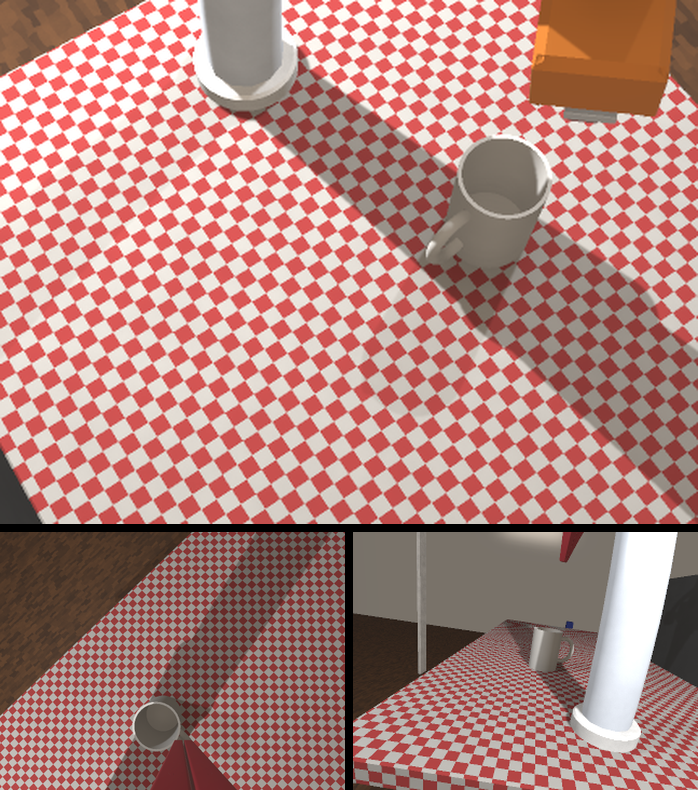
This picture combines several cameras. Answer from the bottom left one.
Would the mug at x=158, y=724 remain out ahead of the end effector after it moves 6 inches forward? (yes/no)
yes
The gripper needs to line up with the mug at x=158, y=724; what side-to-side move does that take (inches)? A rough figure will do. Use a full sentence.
Compared with the fingertips, the mug at x=158, y=724 sits off to the side by 1 inch left.
